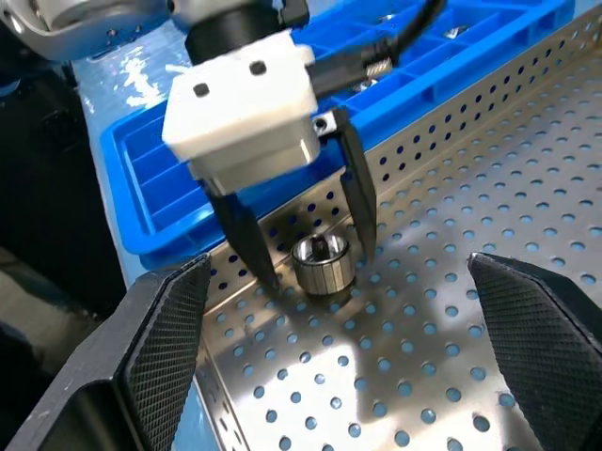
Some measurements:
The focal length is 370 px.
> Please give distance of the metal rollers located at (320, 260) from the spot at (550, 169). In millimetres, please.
Straight line: 162 millimetres.
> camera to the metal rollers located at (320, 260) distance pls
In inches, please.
Depth: 8.3 inches.
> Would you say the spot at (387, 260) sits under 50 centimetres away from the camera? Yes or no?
Yes
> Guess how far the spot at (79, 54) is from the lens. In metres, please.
0.174 metres or so.
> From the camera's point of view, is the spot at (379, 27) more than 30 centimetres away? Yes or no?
Yes
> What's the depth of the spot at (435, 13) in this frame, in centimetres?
The depth is 12.5 centimetres.
